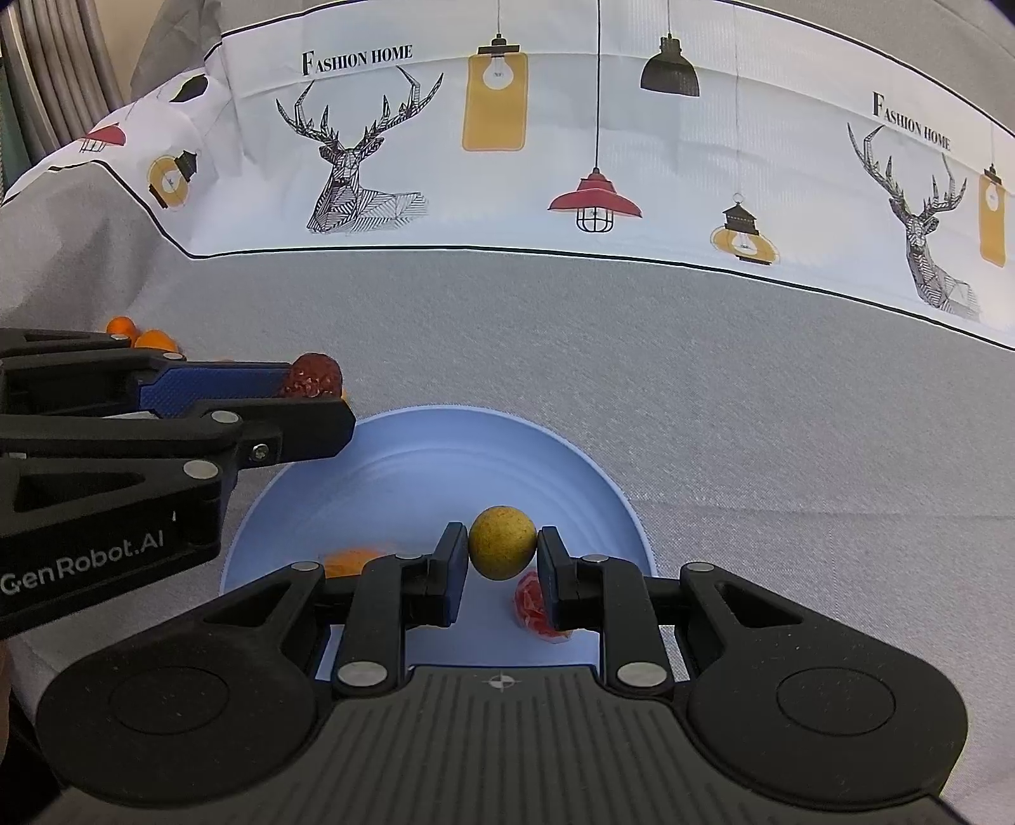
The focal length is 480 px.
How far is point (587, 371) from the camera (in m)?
0.294
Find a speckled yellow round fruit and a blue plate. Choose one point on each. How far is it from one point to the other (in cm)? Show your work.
Speckled yellow round fruit: at (502, 537), depth ~ 13.5 cm
Blue plate: at (413, 471), depth ~ 24.7 cm
Offset across the image ~ 4.7 cm
Depth offset = 24.7 - 13.5 = 11.2 cm
Distance = sqrt(offset across the image**2 + depth offset**2) = sqrt(4.7**2 + 11.2**2) = 12.1 cm
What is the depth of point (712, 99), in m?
0.346
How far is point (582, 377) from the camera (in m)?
0.290
